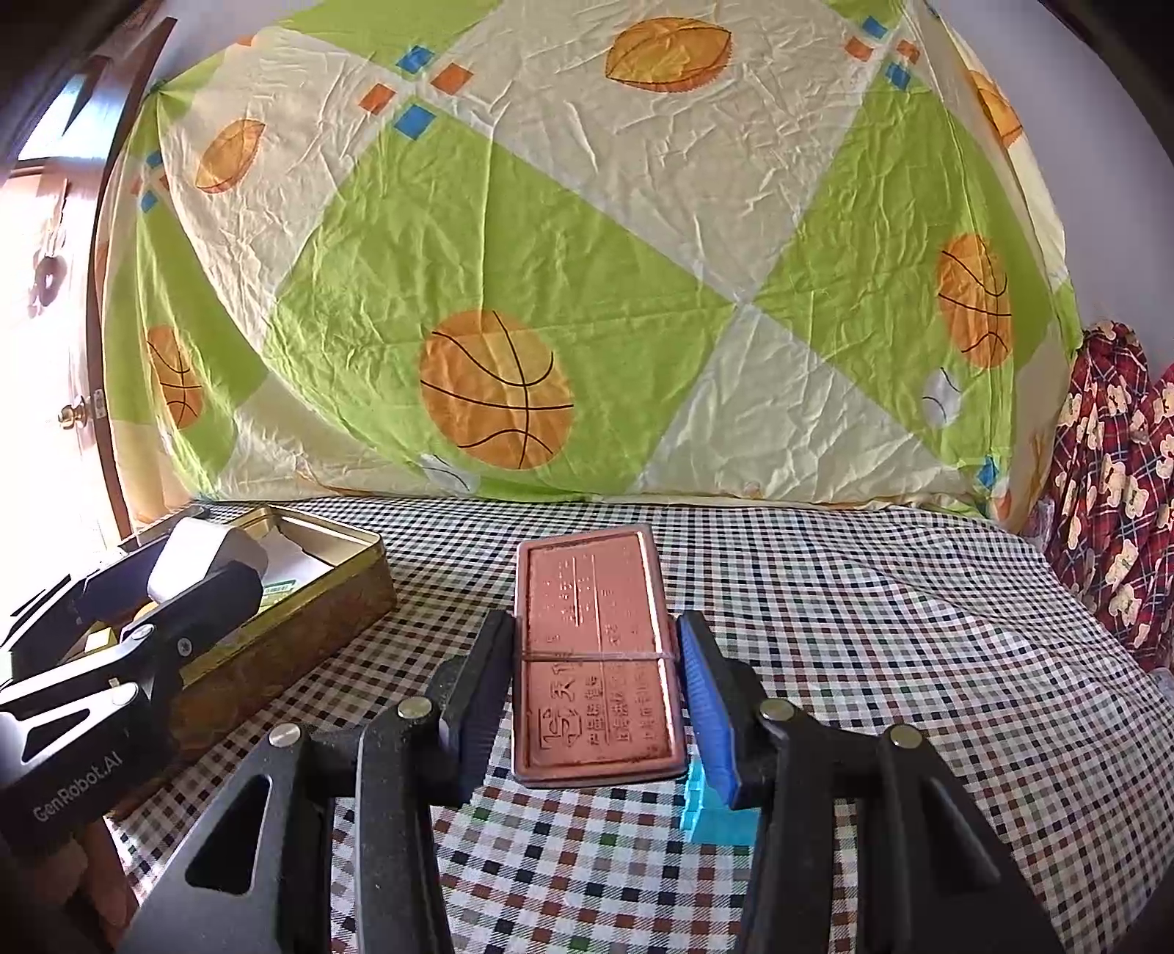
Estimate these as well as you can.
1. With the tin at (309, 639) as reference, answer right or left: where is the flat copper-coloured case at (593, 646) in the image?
Right.
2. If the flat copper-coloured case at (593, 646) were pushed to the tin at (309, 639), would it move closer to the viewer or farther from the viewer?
Farther.
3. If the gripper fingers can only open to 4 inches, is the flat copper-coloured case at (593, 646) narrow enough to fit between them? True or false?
True.
